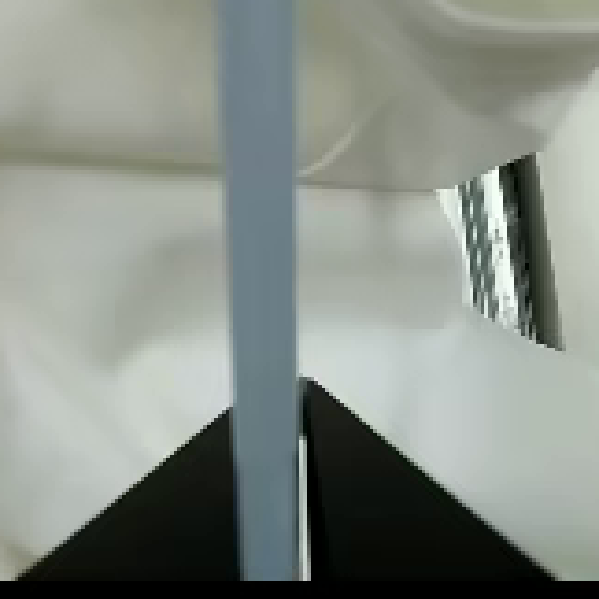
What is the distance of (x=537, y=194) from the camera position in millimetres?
343

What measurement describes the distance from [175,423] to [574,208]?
178 millimetres

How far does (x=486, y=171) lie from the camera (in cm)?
33.3

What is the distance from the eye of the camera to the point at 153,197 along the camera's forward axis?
28.1 centimetres

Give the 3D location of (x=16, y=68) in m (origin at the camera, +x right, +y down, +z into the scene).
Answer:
(-0.087, -0.071, 0.269)

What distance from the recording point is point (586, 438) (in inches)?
12.68

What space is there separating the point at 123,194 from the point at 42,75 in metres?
0.044

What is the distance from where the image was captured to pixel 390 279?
1.017 feet

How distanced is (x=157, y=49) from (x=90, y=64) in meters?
0.022

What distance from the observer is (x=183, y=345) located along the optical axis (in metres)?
0.277

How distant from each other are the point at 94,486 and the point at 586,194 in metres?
0.215

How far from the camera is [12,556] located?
0.828 ft

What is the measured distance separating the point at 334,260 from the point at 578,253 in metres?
0.102

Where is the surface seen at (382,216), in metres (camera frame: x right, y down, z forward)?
(0.029, -0.029, 0.312)

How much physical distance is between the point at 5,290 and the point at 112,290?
0.106 ft

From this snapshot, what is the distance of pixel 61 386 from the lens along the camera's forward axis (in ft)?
0.863

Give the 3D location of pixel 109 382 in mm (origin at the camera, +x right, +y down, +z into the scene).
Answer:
(-58, 25, 268)

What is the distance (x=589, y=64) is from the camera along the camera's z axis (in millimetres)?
342
